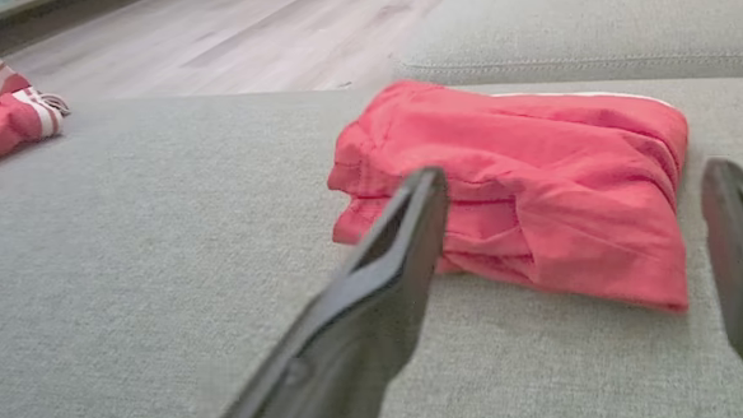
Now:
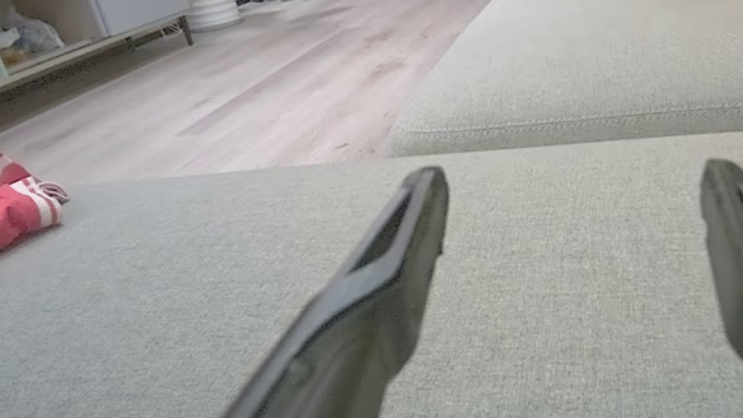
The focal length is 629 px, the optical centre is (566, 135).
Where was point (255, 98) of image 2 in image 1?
[260, 33]
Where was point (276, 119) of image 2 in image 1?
[281, 55]
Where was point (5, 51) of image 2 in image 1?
out of view
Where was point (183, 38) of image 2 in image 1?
out of view
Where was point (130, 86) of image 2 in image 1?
[136, 15]
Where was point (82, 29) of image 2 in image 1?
out of view
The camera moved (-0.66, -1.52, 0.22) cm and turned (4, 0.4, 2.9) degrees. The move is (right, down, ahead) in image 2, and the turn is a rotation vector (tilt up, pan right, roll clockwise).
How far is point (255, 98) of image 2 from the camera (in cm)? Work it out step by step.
Match in image 1: (260, 33)
Lens distortion: small
With the camera's turn undone = (260, 33) rotated by (-4, -0.4, -2.9) degrees = (253, 93)
Shift in y = 93 - 98 = -5 px, too small to triangulate
Depth ~ 201.4 cm
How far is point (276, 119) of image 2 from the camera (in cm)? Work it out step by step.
Match in image 1: (281, 55)
Lens distortion: small
With the camera's turn undone = (281, 55) rotated by (-4, -0.4, -2.9) degrees = (275, 114)
Shift in y = 114 - 119 = -5 px, too small to triangulate
Depth ~ 182.1 cm
